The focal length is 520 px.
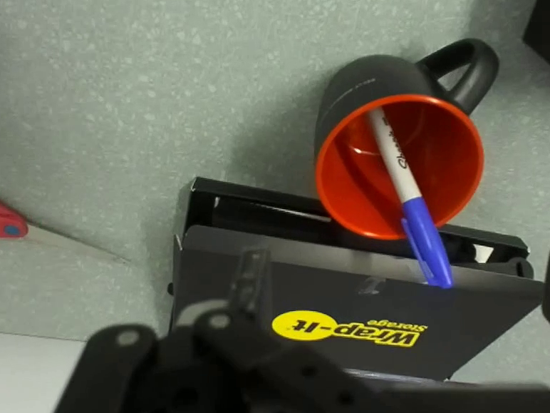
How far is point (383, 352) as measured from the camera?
0.433m

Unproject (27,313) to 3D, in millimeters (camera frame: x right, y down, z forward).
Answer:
(-211, 91, 461)

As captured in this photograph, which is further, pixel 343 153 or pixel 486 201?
pixel 486 201

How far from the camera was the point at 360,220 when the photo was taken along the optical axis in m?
0.299

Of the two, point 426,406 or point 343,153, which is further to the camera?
point 343,153

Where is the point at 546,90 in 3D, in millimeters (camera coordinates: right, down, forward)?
(178, -76, 332)

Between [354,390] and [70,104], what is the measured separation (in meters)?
0.313

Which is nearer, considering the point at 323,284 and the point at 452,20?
the point at 452,20

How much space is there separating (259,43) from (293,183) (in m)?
0.104

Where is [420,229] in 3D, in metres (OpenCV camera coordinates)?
(0.079, 0.012, 0.279)

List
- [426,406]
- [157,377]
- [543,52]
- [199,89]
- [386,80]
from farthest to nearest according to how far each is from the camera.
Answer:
[199,89]
[543,52]
[386,80]
[157,377]
[426,406]

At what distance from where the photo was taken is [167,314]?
0.462 meters

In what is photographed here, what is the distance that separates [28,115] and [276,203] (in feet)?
0.571

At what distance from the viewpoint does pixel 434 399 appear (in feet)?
0.301

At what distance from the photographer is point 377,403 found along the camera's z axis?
8.3cm

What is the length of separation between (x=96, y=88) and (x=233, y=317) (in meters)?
0.265

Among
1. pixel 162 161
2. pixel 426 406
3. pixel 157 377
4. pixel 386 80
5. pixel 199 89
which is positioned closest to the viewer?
pixel 426 406

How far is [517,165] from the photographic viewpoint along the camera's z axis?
0.365 m

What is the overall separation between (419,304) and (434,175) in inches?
4.24

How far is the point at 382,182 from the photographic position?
33.0 cm

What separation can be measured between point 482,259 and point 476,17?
0.594 feet

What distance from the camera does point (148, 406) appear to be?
11.3 cm

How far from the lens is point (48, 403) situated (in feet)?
1.491
